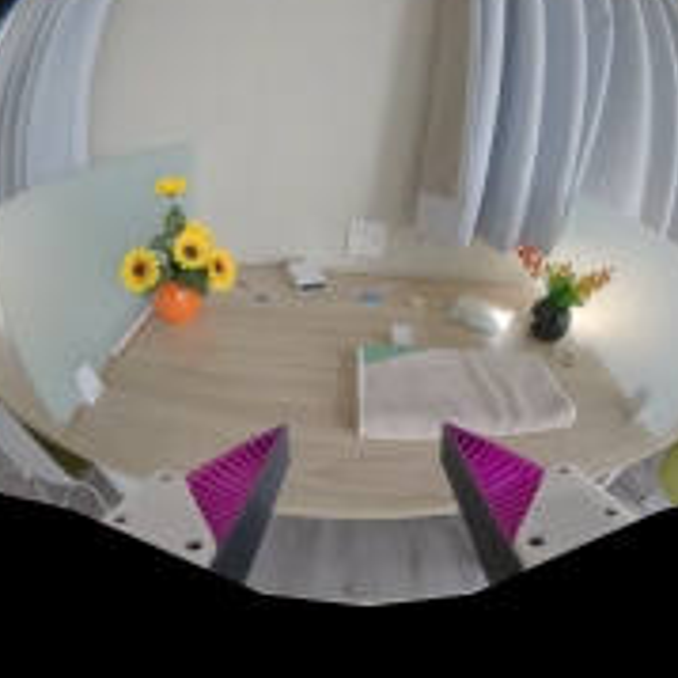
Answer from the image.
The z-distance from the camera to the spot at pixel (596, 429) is 0.427 m.
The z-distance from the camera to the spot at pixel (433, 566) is 0.962 m.
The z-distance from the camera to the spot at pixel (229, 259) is 0.528 m.
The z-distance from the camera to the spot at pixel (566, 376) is 0.546 m.
